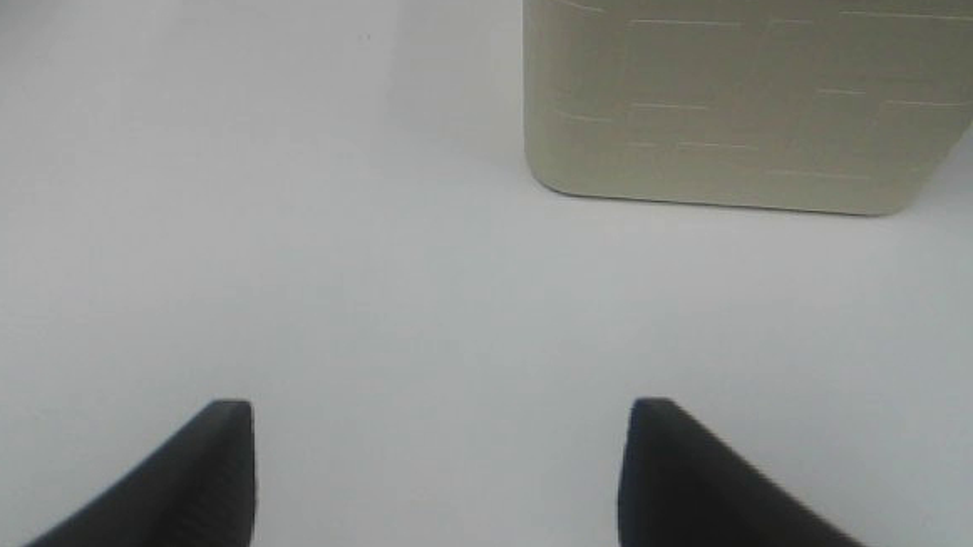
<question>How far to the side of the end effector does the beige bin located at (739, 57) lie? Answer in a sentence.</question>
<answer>It comes to 14.2 cm right.</answer>
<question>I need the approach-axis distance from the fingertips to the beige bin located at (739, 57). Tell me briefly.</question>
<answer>28.0 cm more.</answer>
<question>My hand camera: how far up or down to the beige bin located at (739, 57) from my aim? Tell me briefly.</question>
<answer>Roughly 1.5 cm up.</answer>
